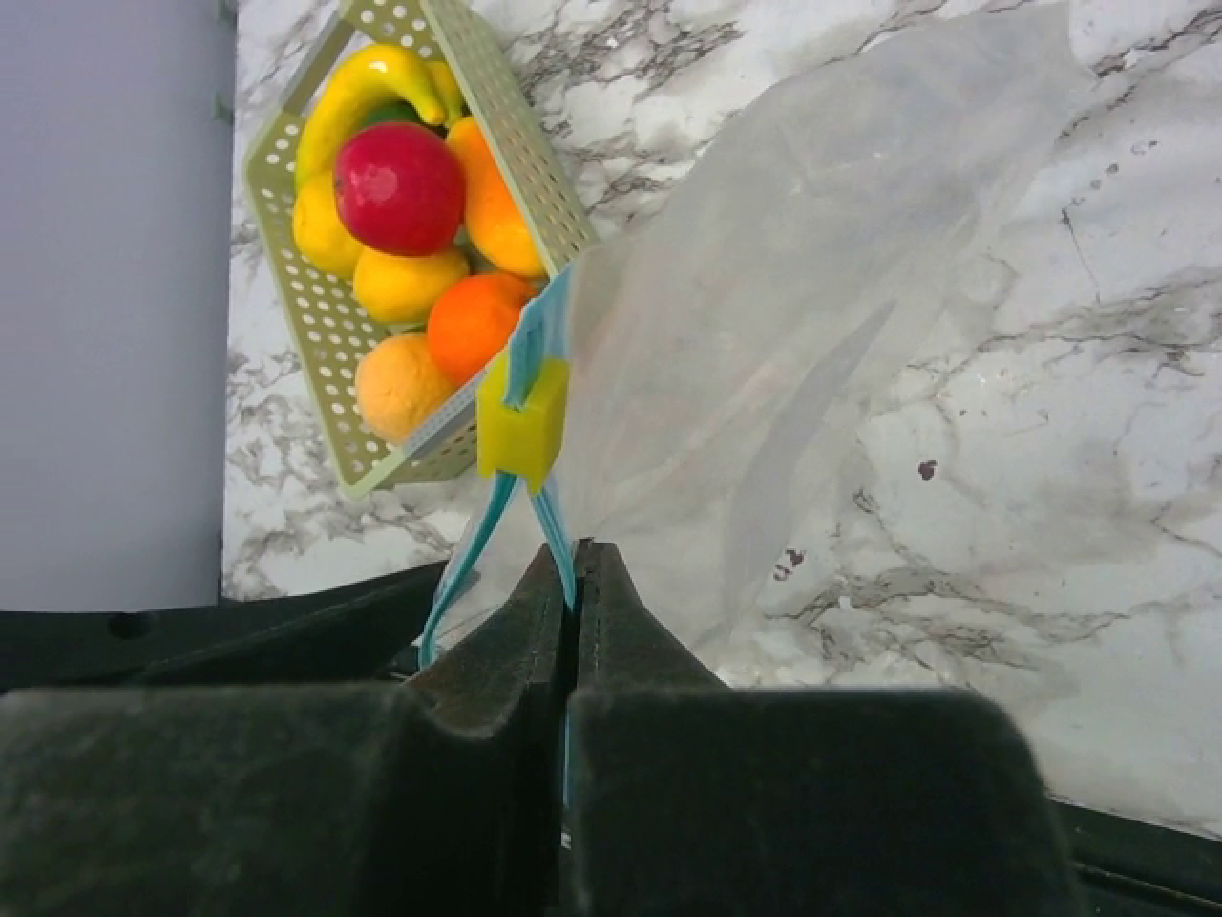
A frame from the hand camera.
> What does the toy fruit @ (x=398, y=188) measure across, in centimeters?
The toy fruit @ (x=398, y=188): about 7 cm.
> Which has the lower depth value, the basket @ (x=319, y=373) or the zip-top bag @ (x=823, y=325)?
Going with the zip-top bag.
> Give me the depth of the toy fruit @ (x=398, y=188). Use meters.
I'd estimate 0.41 m.
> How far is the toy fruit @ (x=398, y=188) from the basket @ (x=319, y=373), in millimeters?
That's roughly 152 mm.
